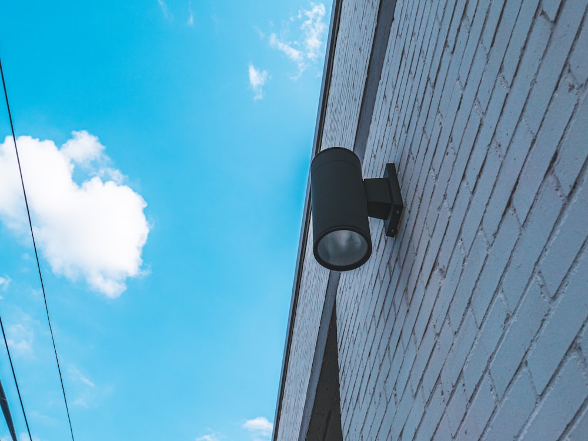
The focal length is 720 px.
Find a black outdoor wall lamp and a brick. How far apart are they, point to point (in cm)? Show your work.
Black outdoor wall lamp: at (349, 208), depth ~ 148.2 cm
Brick: at (544, 148), depth ~ 107.8 cm
Gap in the image plane ~ 27.2 cm
Depth gap = 148.2 - 107.8 = 40.4 cm
Distance = sqrt(gap in the image plane**2 + depth gap**2) = sqrt(27.2**2 + 40.4**2) = 48.7 cm
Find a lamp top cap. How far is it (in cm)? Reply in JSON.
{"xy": [336, 156], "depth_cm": 162.2}
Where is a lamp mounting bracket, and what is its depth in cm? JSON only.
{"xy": [385, 199], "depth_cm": 160.3}
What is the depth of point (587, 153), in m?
1.003
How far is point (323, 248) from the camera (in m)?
1.516
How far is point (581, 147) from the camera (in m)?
1.013
